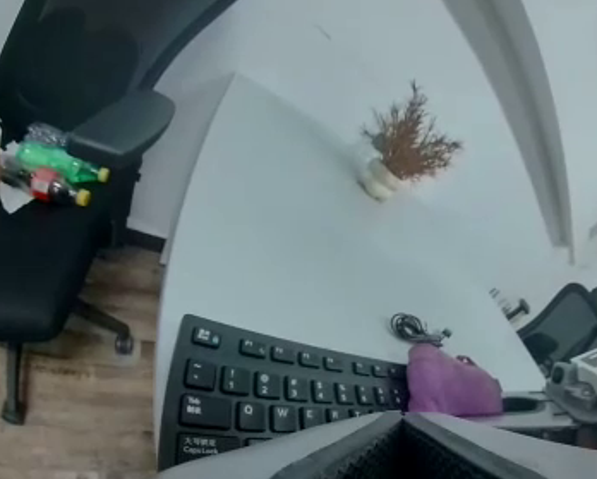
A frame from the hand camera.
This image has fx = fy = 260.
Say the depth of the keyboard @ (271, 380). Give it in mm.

It's about 144 mm away.

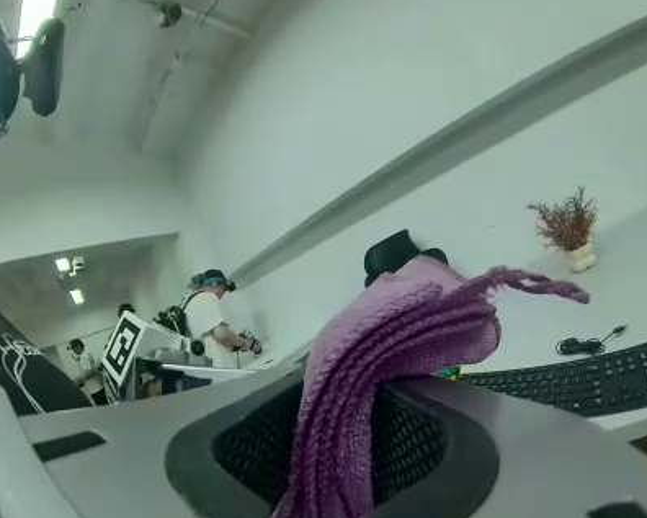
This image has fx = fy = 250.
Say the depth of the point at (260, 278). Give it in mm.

It's about 2210 mm away.

